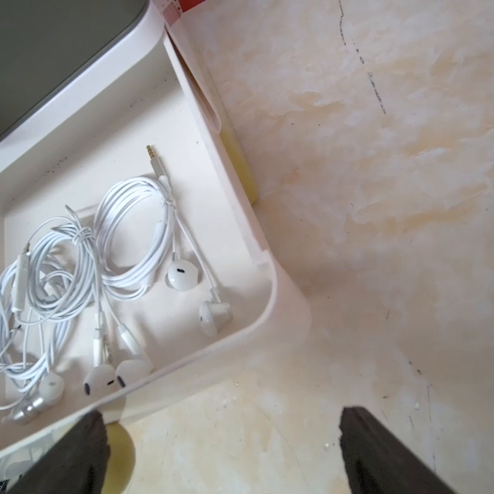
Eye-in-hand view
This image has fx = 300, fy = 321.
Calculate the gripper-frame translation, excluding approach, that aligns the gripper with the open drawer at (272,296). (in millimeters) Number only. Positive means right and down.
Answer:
[13, -44]
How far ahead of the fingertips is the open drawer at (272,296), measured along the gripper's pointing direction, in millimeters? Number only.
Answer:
7
